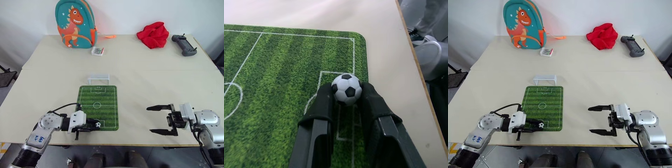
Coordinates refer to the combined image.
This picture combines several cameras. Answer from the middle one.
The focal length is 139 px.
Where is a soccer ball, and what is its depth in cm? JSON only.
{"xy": [347, 89], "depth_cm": 8.4}
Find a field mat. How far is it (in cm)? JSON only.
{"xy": [276, 87], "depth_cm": 11.3}
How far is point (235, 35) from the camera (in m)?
0.159
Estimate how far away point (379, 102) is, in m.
0.070
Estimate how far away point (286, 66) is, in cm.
12.6
